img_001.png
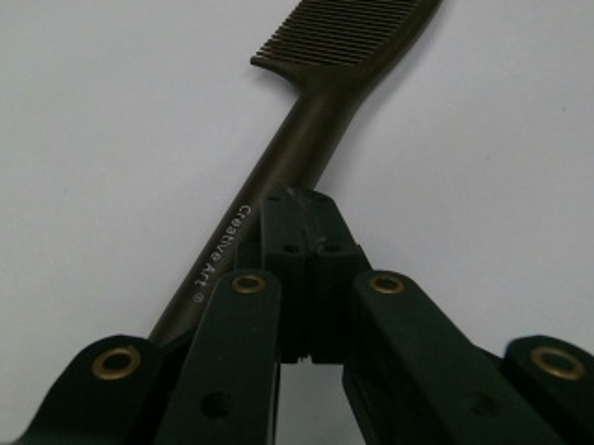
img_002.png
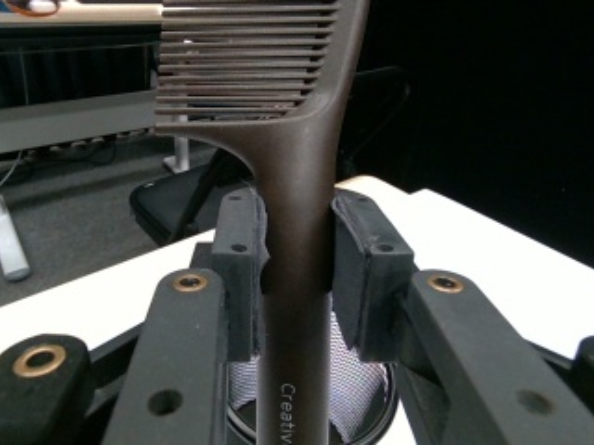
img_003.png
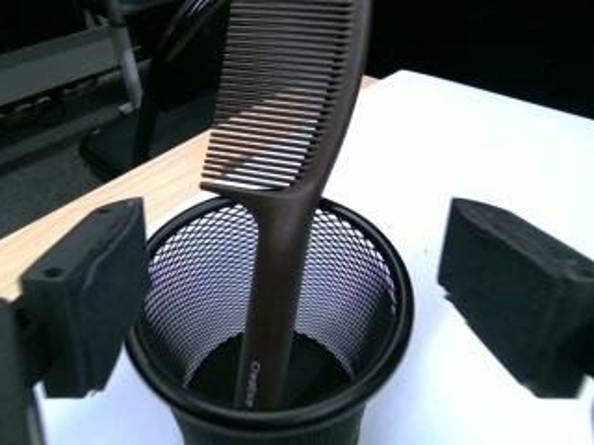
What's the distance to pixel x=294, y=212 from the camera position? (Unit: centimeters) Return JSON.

{"estimate_cm": 10.1}

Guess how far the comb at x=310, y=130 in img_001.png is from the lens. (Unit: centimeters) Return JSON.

{"estimate_cm": 11.4}

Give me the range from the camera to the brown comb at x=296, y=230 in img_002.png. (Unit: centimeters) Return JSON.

{"estimate_cm": 10.0}

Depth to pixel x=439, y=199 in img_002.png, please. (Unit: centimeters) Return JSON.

{"estimate_cm": 55.2}

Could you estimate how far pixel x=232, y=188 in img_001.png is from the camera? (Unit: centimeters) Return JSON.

{"estimate_cm": 12.6}

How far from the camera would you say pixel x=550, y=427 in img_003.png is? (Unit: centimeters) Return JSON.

{"estimate_cm": 19.1}

